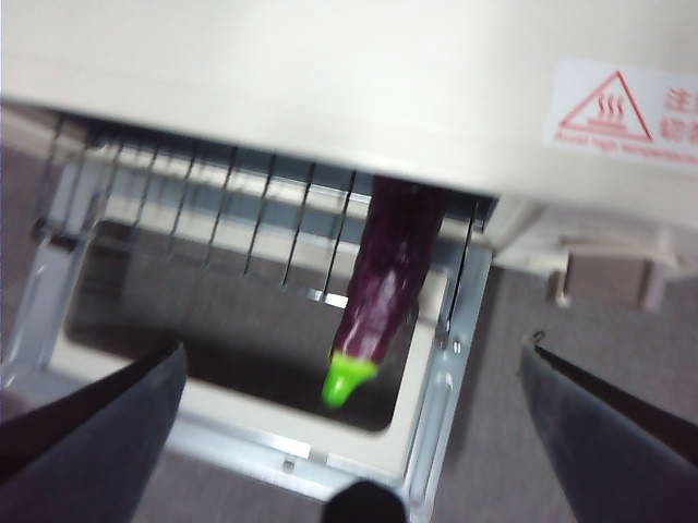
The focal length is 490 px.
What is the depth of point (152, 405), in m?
0.11
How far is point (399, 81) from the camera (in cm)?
12.4
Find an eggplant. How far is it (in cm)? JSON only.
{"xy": [406, 209], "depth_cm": 22.1}
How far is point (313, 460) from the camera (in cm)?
29.0
